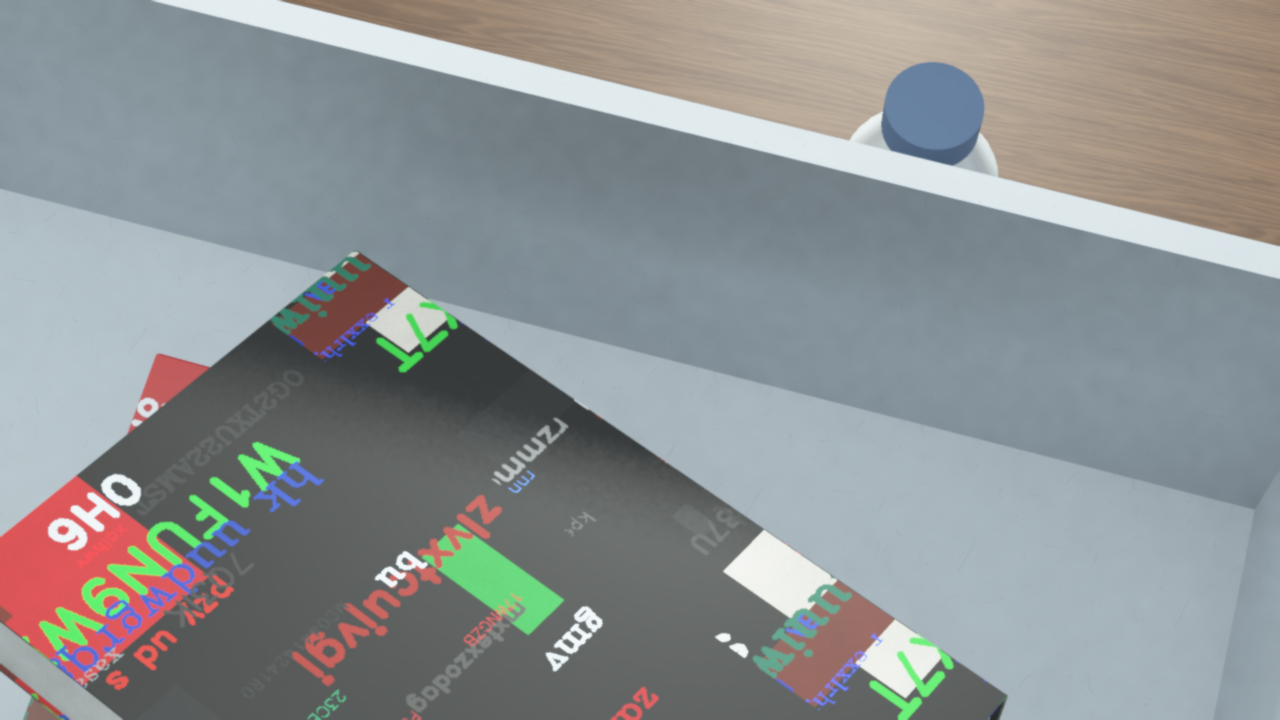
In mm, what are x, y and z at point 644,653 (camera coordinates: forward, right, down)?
(738, 1, 80)

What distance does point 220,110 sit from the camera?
2.793ft

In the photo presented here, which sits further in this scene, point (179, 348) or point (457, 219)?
point (179, 348)

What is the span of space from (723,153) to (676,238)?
6.5cm

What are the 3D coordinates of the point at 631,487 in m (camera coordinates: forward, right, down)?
(0.774, -0.002, 0.037)

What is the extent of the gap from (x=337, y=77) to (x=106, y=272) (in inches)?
6.92

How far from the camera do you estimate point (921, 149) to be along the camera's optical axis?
0.806 meters

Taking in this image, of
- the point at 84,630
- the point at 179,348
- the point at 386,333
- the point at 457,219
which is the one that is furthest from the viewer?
the point at 179,348

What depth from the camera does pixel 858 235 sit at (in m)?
0.809

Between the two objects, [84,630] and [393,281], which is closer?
[84,630]

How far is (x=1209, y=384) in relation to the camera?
0.835 meters

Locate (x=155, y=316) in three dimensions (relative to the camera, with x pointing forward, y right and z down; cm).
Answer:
(93.9, -16.9, -1.5)

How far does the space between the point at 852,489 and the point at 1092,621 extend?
91mm

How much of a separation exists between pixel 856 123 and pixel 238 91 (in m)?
1.160

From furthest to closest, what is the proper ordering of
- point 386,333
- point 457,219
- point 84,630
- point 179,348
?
point 179,348 > point 457,219 > point 386,333 > point 84,630

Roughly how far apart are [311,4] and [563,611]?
4.303 feet

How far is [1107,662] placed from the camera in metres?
0.891

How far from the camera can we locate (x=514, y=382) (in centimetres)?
79.5

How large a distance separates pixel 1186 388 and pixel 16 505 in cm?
39.0

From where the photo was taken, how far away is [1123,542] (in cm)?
90.8

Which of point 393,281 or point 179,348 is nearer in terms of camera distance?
point 393,281

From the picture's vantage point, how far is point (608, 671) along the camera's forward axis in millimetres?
734

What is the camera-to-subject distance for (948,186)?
0.773m
